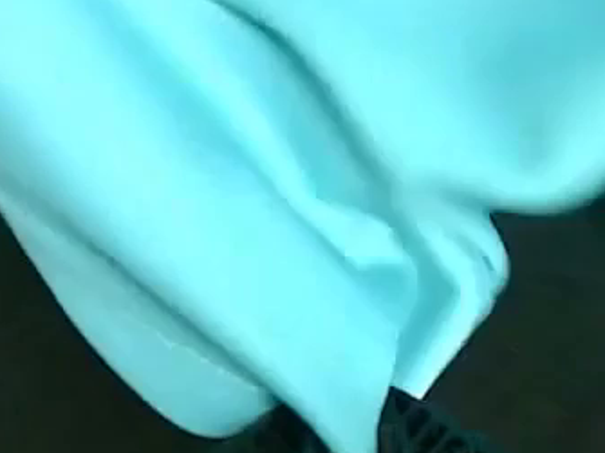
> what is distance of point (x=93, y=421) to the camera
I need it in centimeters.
Around 21.2 centimetres
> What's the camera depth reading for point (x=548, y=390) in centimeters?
Around 19.3 centimetres
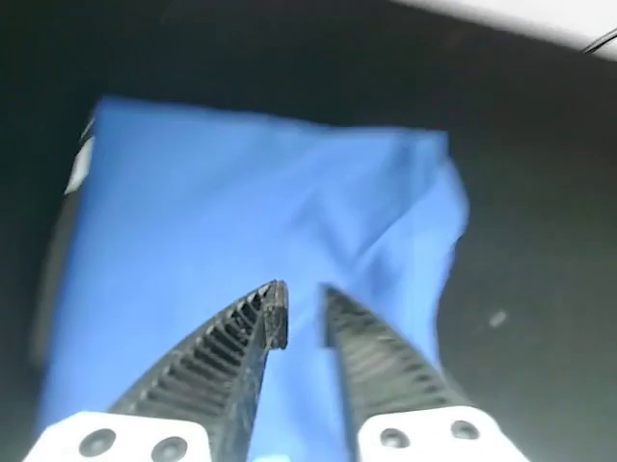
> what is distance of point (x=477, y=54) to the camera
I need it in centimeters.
Around 36.5 centimetres
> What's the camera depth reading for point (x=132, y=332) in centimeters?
Around 19.4 centimetres
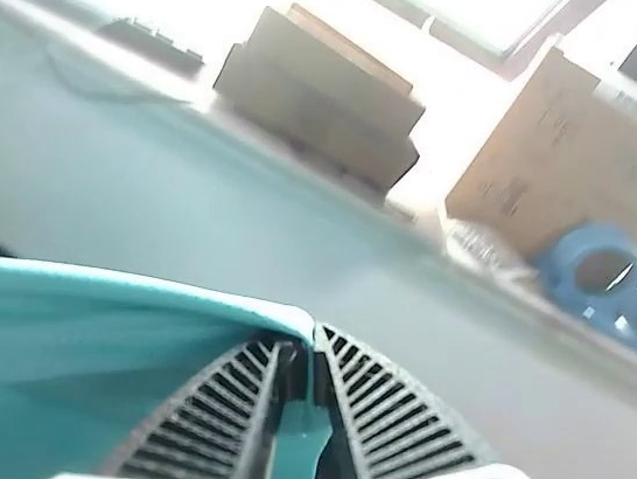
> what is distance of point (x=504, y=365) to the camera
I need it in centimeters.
Around 55.9 centimetres
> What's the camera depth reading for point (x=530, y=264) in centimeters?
Around 57.4 centimetres
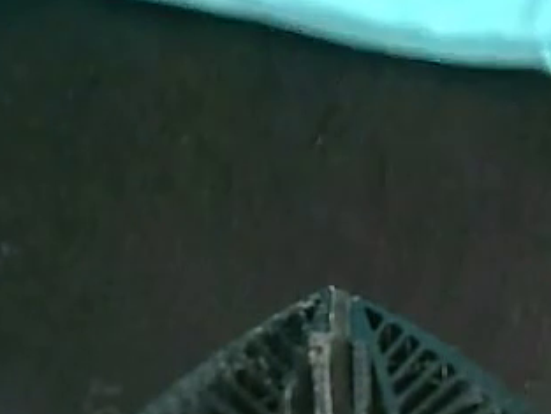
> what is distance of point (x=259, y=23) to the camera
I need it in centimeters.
Around 25.3 centimetres
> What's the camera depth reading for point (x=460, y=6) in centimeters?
Around 24.2 centimetres
